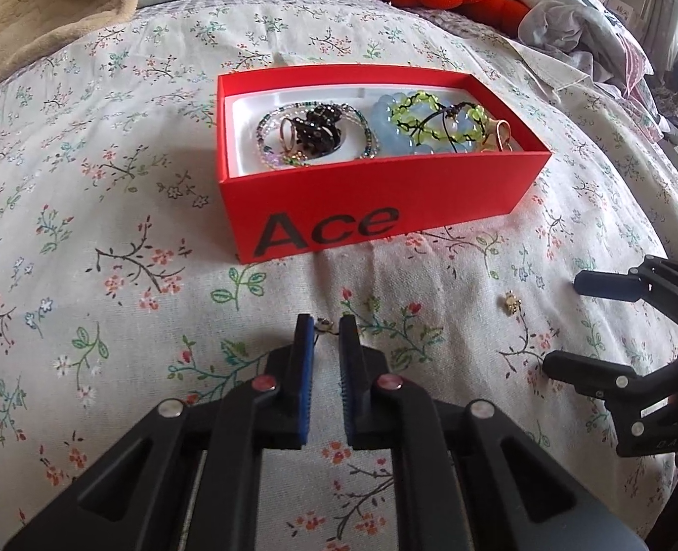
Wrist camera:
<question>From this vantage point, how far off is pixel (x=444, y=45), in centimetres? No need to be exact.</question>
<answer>Depth: 34 centimetres.</answer>
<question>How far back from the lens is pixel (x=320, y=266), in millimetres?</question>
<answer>The depth is 149 millimetres.</answer>
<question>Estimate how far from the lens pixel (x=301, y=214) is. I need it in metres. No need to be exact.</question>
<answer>That's 0.12 metres.</answer>
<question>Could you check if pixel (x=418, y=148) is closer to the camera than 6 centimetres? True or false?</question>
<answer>False</answer>
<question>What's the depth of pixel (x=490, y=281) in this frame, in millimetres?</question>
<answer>The camera is 150 millimetres from pixel (x=490, y=281).</answer>
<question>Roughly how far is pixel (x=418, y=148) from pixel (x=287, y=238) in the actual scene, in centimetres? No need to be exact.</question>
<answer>Somewhere around 8 centimetres.</answer>
